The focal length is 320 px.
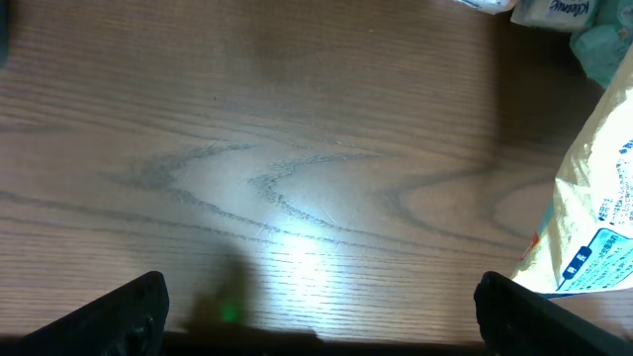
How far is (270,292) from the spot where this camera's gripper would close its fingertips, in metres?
0.219

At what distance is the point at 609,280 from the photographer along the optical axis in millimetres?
183

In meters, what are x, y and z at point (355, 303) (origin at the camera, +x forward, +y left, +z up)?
(0.312, -0.036, -0.121)

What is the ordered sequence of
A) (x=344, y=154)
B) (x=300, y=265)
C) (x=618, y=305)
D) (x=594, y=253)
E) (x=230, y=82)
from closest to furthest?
1. (x=594, y=253)
2. (x=230, y=82)
3. (x=344, y=154)
4. (x=300, y=265)
5. (x=618, y=305)

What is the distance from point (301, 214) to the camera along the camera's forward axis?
280mm

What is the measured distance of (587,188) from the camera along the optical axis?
163 millimetres

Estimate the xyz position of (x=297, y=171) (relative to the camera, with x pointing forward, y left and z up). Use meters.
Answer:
(0.269, 0.017, 0.006)

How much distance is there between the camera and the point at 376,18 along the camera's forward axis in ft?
0.796

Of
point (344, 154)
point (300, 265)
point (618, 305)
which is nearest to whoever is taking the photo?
point (344, 154)

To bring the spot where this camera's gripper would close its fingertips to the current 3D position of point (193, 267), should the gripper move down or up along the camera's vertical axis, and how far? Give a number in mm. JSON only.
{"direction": "down", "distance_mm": 45}

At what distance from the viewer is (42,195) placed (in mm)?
252

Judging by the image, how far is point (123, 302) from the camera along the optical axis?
0.079m

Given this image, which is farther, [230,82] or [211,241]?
[211,241]

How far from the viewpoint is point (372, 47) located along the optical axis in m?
0.248

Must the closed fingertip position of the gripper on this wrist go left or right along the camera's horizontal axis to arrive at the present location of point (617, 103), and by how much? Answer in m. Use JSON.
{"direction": "right", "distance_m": 0.138}

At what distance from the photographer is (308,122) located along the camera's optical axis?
0.259 meters

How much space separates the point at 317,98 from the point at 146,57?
0.129m

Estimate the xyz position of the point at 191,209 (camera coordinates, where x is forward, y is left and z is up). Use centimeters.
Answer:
(26.8, 10.6, -2.5)

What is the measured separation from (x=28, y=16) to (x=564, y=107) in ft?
1.386

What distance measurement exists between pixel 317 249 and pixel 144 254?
15.0 centimetres

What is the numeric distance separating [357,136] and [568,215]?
150 millimetres

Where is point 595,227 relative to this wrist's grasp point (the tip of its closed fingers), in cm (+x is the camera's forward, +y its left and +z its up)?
(7.5, -14.9, 0.7)

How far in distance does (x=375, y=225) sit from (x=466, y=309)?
5.61 inches

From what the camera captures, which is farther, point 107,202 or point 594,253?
point 107,202

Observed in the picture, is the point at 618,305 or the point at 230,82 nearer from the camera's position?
the point at 230,82

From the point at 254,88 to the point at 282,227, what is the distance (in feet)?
0.390

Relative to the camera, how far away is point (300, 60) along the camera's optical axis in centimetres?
24.5
